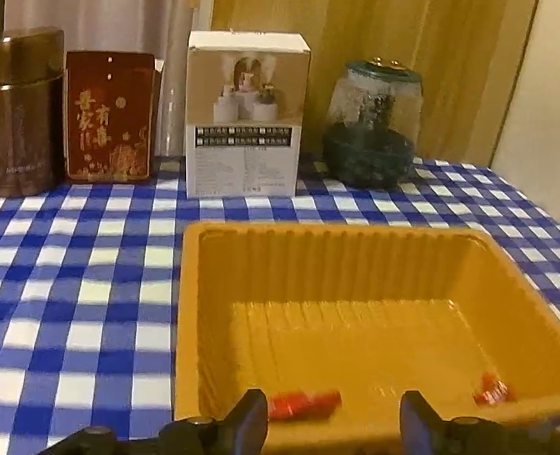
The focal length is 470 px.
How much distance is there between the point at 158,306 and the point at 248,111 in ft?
0.799

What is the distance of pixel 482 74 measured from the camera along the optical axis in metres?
0.691

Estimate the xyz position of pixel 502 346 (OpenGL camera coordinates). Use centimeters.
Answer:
(18.2, -9.5, -34.3)

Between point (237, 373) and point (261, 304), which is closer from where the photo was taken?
point (237, 373)

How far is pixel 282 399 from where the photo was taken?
0.827ft

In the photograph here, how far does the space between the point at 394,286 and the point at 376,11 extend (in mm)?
420

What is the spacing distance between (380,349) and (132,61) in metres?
0.398

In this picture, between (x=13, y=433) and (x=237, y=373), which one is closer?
(x=13, y=433)

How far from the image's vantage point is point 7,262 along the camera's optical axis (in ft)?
1.302

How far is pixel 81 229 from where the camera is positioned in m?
0.463

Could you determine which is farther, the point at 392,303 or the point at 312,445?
the point at 392,303

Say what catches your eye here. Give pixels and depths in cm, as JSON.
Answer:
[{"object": "canister", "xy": [19, 116], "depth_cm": 47.0}, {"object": "box", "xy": [245, 116], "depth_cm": 51.3}, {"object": "jar", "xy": [374, 122], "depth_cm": 57.0}, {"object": "tray", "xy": [524, 291], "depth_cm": 33.2}, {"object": "red candy wrappers", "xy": [303, 404], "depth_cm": 25.1}, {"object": "table", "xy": [35, 291], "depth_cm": 36.8}]

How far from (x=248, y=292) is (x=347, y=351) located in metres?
0.096

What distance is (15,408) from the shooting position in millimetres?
262

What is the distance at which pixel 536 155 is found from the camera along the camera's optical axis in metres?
0.672

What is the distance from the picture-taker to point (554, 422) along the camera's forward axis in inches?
11.41

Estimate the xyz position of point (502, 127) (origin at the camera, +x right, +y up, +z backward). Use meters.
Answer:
(0.387, 0.187, -0.751)

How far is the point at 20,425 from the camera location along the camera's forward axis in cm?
25.1
